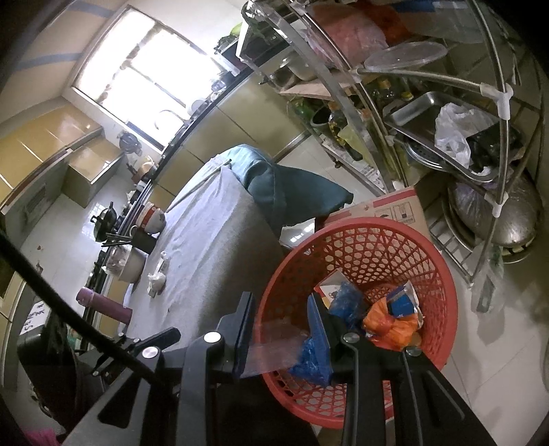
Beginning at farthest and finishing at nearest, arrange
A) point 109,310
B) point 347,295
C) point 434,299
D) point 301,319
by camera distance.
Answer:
point 109,310 > point 301,319 > point 347,295 > point 434,299

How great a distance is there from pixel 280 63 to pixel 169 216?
1352 mm

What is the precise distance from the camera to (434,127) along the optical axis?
31.5 centimetres

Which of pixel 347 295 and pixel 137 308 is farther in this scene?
pixel 137 308

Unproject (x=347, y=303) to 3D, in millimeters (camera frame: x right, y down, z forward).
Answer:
(85, 75, 242)

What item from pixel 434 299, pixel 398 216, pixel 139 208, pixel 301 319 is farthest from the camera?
pixel 139 208

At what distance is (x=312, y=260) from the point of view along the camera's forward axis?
0.297 m

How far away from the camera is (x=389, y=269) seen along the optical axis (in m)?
0.277

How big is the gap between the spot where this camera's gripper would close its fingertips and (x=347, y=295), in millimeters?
146

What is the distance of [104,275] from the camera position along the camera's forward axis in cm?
82.5

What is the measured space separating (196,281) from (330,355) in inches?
11.91

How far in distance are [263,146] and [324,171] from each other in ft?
2.099

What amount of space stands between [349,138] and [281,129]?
3.748 ft

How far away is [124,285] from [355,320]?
1.133 m

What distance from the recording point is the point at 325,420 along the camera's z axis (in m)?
0.145

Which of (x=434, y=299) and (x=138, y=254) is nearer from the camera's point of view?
(x=434, y=299)

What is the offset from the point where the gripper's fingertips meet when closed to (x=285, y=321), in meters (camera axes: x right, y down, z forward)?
(0.010, 0.078, 0.159)

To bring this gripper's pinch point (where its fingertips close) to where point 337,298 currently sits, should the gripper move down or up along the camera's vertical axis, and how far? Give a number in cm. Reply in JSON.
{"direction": "down", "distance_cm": 3.3}

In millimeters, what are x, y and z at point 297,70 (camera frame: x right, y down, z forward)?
(70, -611, 565)

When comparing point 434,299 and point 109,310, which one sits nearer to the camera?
point 434,299

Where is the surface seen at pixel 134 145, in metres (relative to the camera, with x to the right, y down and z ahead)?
(-1.579, -1.060, 1.745)

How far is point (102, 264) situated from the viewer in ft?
3.151

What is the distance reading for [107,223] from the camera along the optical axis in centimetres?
119.1

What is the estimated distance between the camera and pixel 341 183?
1.107 m

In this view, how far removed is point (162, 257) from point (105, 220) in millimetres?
1183

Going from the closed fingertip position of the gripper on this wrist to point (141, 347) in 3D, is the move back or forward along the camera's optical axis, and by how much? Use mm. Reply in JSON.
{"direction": "forward", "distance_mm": 27}

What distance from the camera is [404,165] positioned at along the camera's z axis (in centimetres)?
50.6
